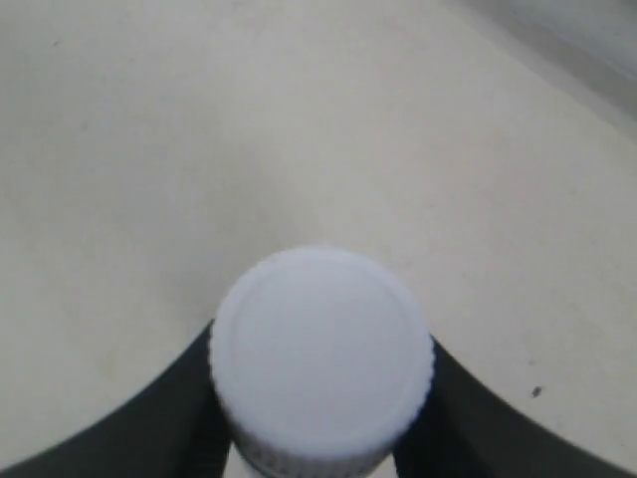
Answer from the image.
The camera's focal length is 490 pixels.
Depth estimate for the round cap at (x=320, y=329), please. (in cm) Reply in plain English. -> The camera is 7 cm from the round cap at (x=320, y=329).
